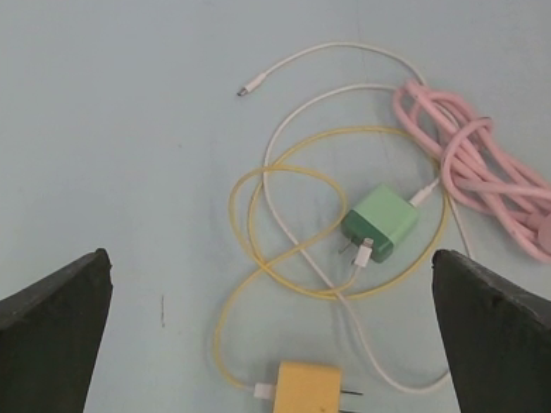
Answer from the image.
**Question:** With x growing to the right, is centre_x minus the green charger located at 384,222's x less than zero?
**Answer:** yes

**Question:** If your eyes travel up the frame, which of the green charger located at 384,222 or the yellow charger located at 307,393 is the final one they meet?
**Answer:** the green charger

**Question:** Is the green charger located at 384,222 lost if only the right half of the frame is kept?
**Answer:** no

